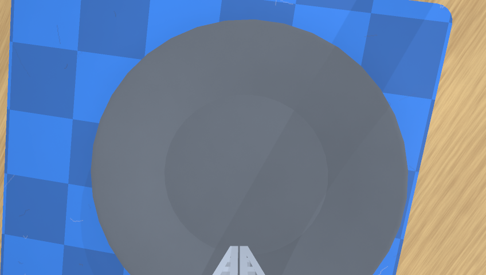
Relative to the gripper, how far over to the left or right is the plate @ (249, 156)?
Right 0.8 cm
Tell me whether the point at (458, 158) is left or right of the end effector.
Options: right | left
right
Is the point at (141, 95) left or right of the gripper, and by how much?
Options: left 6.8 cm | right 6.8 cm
left 6.8 cm
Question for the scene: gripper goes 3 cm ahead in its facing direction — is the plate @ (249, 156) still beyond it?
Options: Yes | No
Yes
